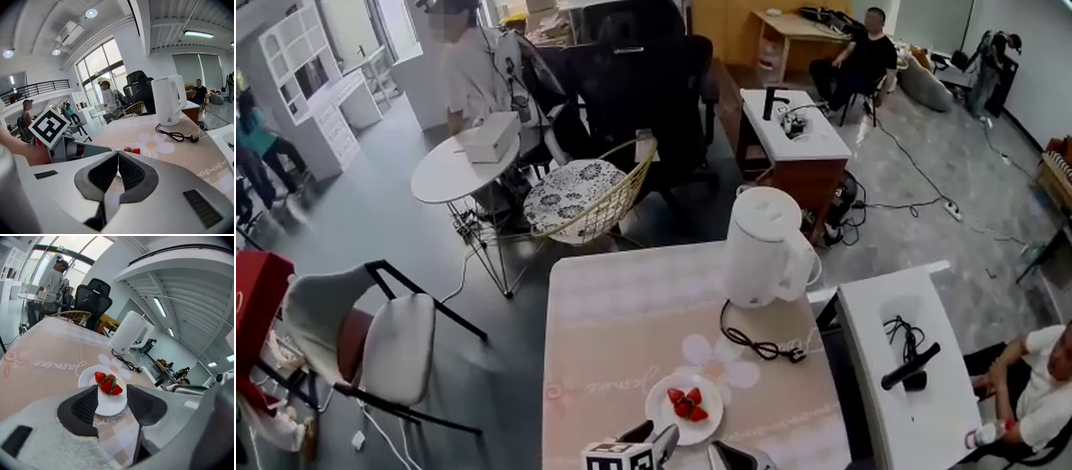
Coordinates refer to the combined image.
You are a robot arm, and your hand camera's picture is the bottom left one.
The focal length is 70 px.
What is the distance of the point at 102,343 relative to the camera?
1.401 ft

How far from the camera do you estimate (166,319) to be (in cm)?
345.4

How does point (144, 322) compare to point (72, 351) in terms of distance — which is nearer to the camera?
point (72, 351)

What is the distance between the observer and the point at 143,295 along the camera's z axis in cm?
294.5

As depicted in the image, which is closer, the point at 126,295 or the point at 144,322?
the point at 144,322

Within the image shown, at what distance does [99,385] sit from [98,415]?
76 mm

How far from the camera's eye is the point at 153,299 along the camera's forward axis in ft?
8.725

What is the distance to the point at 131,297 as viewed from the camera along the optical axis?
10.358 ft

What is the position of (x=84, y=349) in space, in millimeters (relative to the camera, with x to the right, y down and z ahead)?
(-142, -14, 276)

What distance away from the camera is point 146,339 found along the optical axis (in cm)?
38.8

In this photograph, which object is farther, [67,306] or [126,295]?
[126,295]

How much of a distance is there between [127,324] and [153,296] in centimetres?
338.5

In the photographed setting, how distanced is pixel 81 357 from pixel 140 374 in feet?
1.112

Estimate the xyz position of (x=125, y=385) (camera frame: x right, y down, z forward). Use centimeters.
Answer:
(3.3, 12.6, 24.8)

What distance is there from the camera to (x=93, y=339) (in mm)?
391

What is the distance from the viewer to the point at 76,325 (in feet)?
1.320

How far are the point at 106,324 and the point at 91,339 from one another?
11.837 feet

